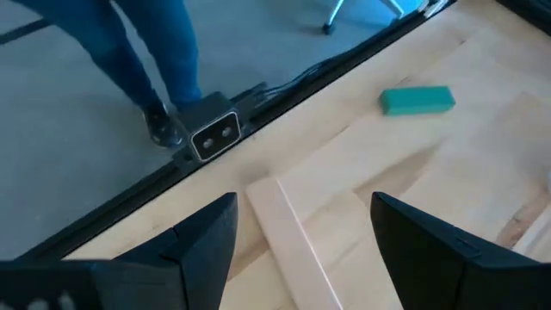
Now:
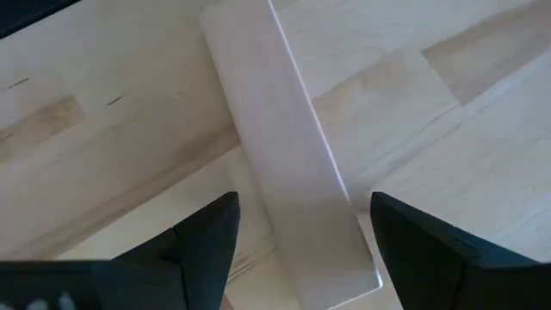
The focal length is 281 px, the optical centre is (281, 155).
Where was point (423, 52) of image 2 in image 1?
[354, 190]
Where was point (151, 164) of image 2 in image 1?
hidden
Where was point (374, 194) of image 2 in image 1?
on the gripper
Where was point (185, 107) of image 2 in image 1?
[240, 232]
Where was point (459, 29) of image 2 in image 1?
[370, 177]
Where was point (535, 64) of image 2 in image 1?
[409, 191]
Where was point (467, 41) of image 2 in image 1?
[374, 183]
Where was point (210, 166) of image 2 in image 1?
[255, 262]
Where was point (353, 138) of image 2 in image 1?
[324, 240]
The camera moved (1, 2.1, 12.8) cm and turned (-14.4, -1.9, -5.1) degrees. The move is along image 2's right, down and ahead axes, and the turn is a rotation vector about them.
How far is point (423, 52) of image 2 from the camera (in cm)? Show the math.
Match in image 1: (354, 190)
Lens distortion: small
Corrected for the turn = (354, 190) rotated by (14.4, 1.9, 5.1) degrees = (364, 126)
Shift in y = 126 - 52 = 74 px
Pixels from centre = 126 - 155 = -29 px
Depth = (focal length * move down - pixels from centre * move ahead) / shift = (281 * 2.1 - (-29) * 12.8) / 74 = (590.1 - (-371.2)) / 74 = 961.3 / 74 = 13.0 cm
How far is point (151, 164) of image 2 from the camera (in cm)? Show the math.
Match in image 1: hidden, so can't triangulate
Estimated depth: about 11.0 cm
